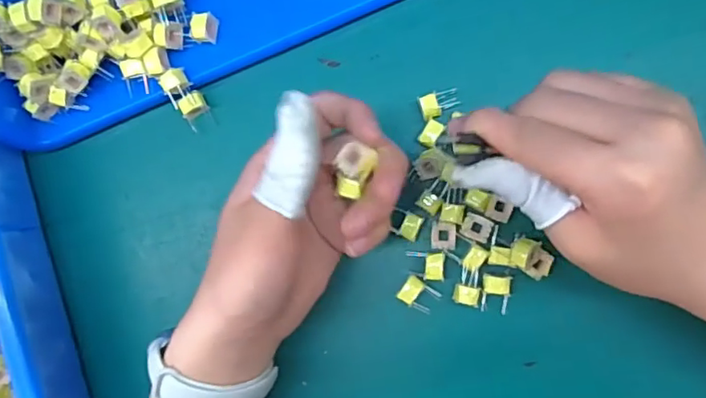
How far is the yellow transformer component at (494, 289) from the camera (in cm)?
32.4
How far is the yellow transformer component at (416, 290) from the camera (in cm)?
33.3
